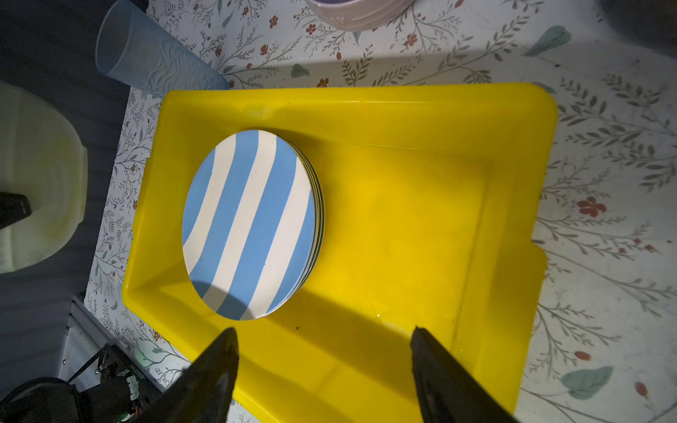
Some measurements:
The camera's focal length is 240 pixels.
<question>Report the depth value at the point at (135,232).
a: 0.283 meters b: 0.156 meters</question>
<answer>a</answer>
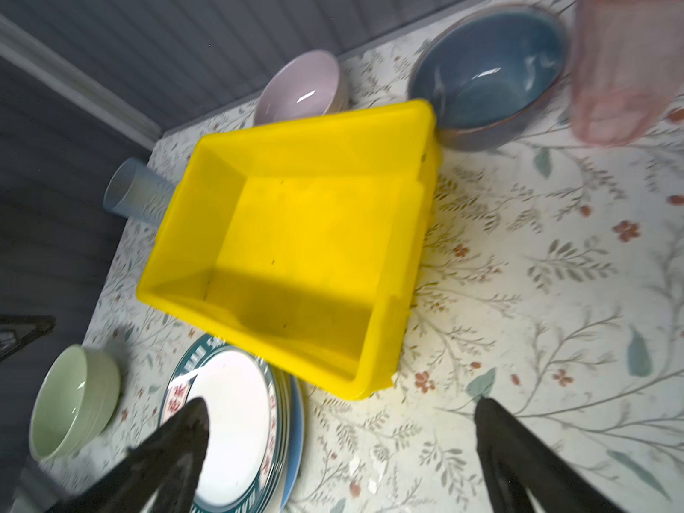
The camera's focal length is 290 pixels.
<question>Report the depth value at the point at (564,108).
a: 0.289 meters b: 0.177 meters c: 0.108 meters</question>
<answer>a</answer>
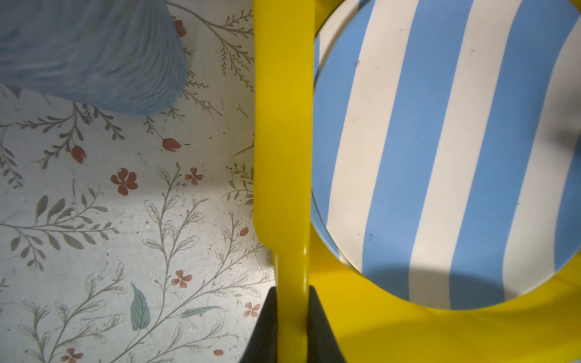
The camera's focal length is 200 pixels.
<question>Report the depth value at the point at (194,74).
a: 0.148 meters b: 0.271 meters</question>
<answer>a</answer>
